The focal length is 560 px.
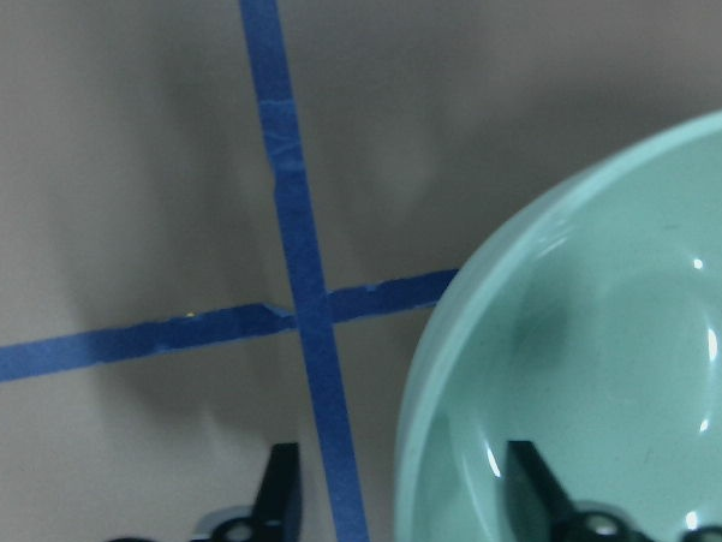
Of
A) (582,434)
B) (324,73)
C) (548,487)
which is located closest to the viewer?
(548,487)

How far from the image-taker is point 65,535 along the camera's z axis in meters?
0.172

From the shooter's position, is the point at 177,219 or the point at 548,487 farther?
the point at 177,219

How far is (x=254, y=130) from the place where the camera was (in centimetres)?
15.8

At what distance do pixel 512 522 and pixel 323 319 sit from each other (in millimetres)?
75

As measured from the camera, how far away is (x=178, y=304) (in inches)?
6.45

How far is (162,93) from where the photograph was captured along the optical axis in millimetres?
153

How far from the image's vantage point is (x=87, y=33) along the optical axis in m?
0.148

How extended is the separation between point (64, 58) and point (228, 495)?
0.135 meters

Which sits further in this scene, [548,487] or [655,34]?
[655,34]

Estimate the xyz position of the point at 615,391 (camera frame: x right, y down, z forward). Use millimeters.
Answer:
(82, 39, 180)

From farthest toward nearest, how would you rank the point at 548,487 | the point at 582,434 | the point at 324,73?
the point at 582,434
the point at 324,73
the point at 548,487

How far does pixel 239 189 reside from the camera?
0.525ft

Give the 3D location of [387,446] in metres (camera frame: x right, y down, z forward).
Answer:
(0.008, 0.056, 0.180)

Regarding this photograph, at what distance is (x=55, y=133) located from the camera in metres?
0.152

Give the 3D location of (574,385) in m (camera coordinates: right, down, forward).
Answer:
(0.068, 0.036, 0.178)

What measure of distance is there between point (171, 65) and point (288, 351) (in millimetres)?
87

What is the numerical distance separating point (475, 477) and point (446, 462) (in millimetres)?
12

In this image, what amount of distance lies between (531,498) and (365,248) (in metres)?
0.080

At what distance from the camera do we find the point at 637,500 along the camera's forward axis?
0.599ft

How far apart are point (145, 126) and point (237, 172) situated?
27mm

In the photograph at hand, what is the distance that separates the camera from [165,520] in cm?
17.4
